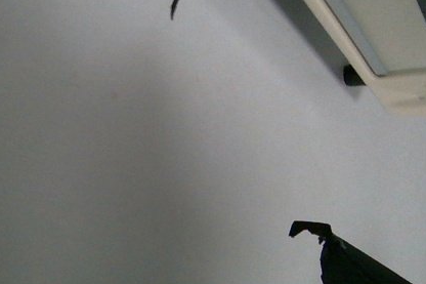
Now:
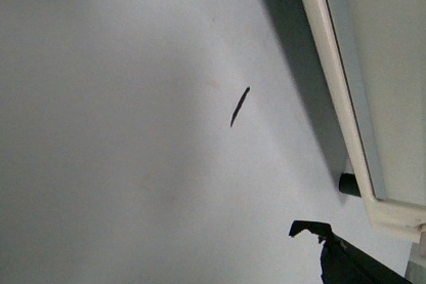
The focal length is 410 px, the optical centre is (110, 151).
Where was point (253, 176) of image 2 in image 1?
[219, 73]
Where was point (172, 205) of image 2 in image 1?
[115, 105]
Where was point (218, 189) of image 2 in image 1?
[174, 87]
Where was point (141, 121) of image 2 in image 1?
[49, 19]
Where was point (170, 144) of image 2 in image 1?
[94, 40]
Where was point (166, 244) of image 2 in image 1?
[119, 145]
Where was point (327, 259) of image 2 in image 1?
on the gripper
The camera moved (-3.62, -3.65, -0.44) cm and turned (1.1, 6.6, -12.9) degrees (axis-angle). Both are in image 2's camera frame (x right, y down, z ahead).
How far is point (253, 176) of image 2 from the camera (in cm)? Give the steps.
Same point in image 1: (219, 73)
Lens distortion: small
With the camera's turn undone = (219, 73) rotated by (-1.1, -6.6, 12.9) degrees = (183, 103)
Shift in y = 103 - 176 = -73 px
Pixels from centre = 103 - 151 = -48 px
Depth = (focal length × move down - pixels from centre × move ahead) / shift = (410 × (-3.65) - (-48) × (-0.44)) / (-73) = (-1496.5 - 21.12) / (-73) = -1517.62 / (-73) = 20.8 cm
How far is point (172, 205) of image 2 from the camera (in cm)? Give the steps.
Same point in image 1: (115, 105)
Lens distortion: small
With the camera's turn undone = (115, 105) rotated by (-1.1, -6.6, 12.9) degrees = (77, 110)
Shift in x = 77 - 172 = -95 px
Pixels from centre = 77 - 110 = -33 px
Depth = (focal length × move right - pixels from centre × move ahead) / shift = (410 × (-3.62) - (-33) × (-0.44)) / (-95) = (-1484.2 - 14.52) / (-95) = -1498.72 / (-95) = 15.8 cm
